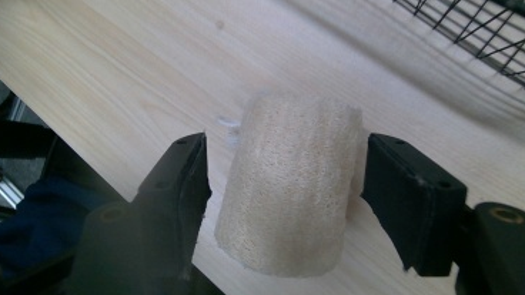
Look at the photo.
Prompt: What's the end-to-end length of the pale loofah sponge?
1) 7.8 cm 2) 5.2 cm
Response: 1

Prompt: Quick check: the pale loofah sponge wider than 3 cm?
1) Yes 2) No
Response: 1

Prompt: How far from the camera would you say the pale loofah sponge is?
1) 28.4 cm 2) 13.3 cm
Response: 2

